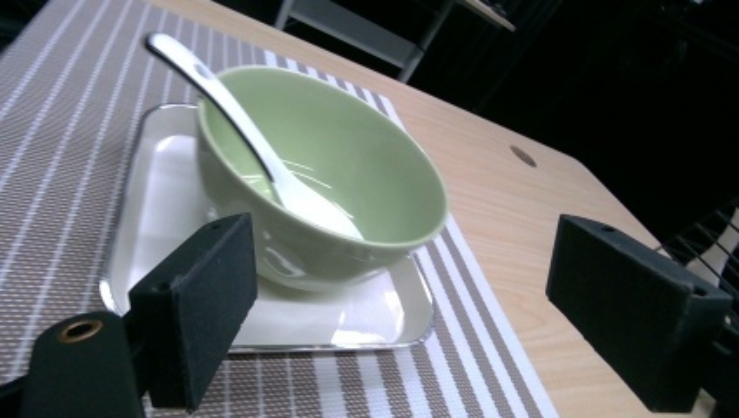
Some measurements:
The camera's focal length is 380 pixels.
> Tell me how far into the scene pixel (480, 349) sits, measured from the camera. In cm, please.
22.6
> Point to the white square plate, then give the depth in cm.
(176, 229), 17.9 cm
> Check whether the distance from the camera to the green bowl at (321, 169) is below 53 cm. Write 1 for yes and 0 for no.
1
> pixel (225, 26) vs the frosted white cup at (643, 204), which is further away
not in the image
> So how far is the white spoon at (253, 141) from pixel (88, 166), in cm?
9.0
